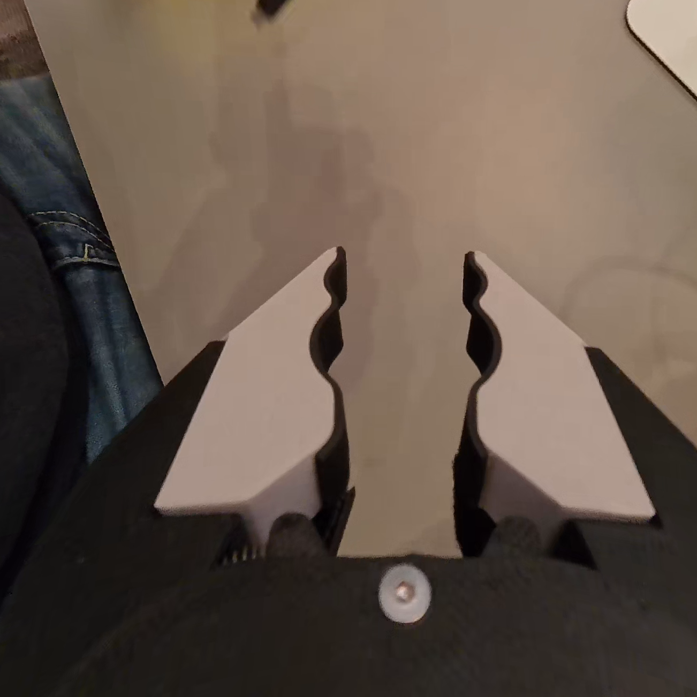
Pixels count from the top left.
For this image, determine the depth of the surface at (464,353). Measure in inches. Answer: Around 10.3 in
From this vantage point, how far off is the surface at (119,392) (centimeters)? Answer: Around 30.7 cm
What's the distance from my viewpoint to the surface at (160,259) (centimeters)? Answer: Around 30.8 cm
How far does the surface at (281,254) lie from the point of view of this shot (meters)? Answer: Around 0.294 m
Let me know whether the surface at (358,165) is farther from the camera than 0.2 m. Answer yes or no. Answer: Yes
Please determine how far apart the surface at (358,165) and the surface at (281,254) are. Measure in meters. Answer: Around 0.083 m
